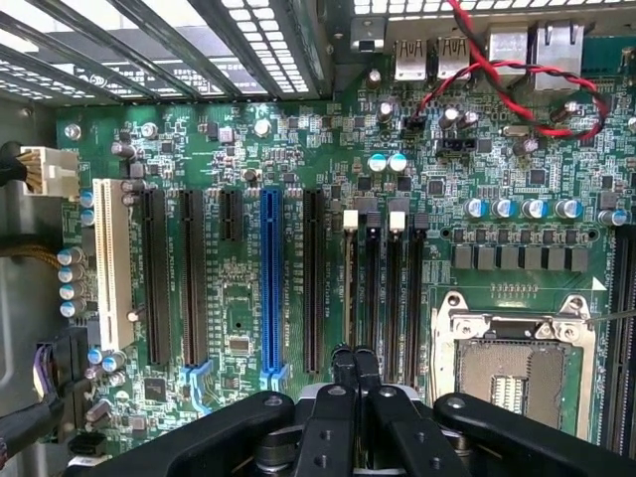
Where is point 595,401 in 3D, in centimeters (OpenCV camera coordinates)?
(13.4, 7.7, 18.6)

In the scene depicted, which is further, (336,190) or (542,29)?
(336,190)

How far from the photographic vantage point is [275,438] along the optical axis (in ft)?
0.314

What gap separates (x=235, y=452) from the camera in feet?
0.295

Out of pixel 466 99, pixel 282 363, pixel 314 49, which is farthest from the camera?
pixel 282 363

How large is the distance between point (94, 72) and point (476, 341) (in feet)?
0.666

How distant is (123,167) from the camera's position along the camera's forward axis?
197mm

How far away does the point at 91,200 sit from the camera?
194 mm

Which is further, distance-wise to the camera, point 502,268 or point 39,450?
point 39,450

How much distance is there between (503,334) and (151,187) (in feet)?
0.620

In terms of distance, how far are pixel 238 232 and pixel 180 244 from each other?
3.3 centimetres

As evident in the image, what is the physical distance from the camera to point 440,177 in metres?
0.184

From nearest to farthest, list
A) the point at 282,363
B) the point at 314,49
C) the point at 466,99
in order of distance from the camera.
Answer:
the point at 314,49
the point at 466,99
the point at 282,363

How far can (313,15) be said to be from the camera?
11.8 cm

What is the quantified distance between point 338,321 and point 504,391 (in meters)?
0.088

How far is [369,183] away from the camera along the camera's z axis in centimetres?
18.7

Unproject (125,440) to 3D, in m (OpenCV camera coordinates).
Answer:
(-0.107, 0.110, 0.216)

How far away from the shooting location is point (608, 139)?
175mm

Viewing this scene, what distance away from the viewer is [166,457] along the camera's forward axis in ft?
0.252

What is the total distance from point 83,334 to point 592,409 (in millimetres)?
260

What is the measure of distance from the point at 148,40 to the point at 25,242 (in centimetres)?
12.6

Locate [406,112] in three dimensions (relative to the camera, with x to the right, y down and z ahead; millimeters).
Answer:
(42, -61, 182)
